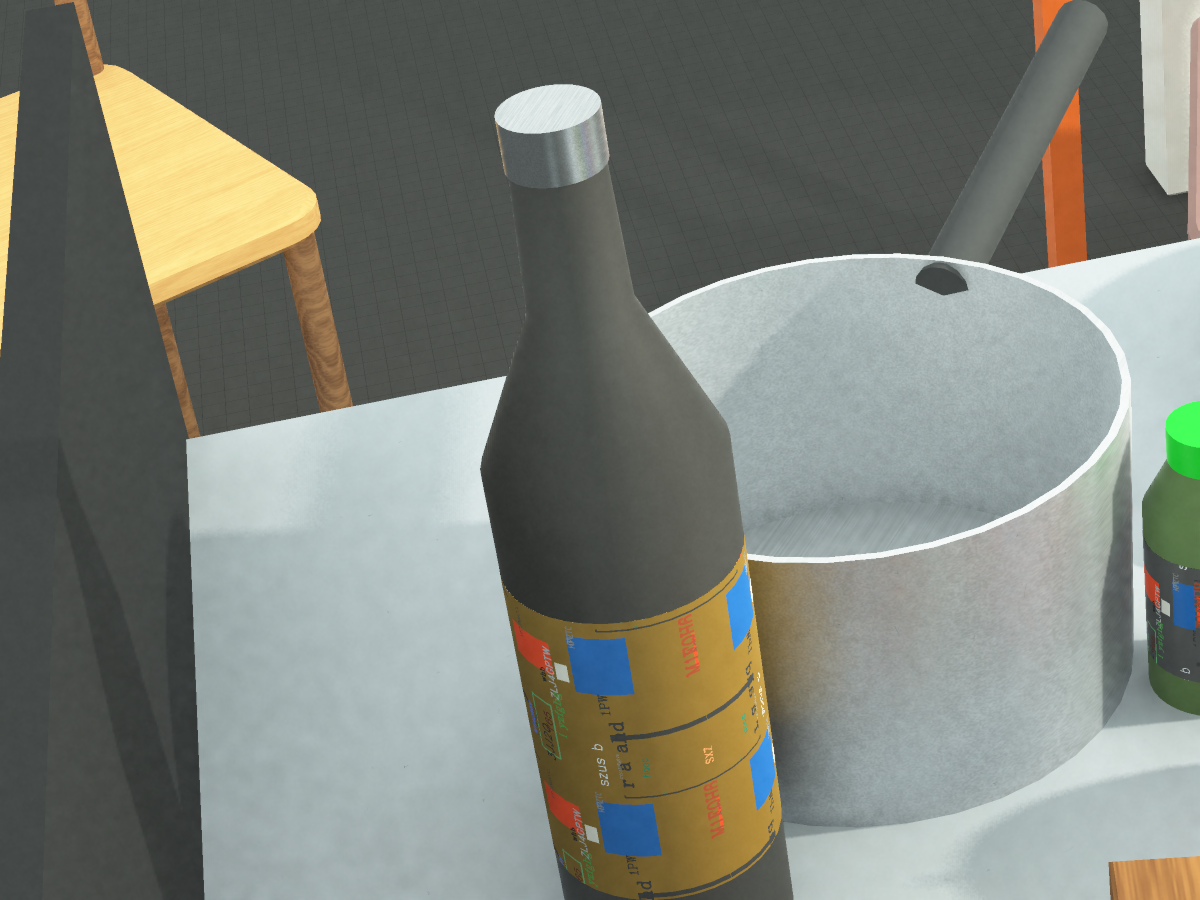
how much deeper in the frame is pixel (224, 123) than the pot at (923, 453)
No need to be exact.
236 centimeters
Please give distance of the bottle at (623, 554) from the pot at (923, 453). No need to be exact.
31 centimeters
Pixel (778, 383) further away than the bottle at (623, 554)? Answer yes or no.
yes
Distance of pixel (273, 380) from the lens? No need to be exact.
291 centimeters
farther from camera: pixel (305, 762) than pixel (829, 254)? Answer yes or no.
no
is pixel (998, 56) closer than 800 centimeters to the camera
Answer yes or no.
yes
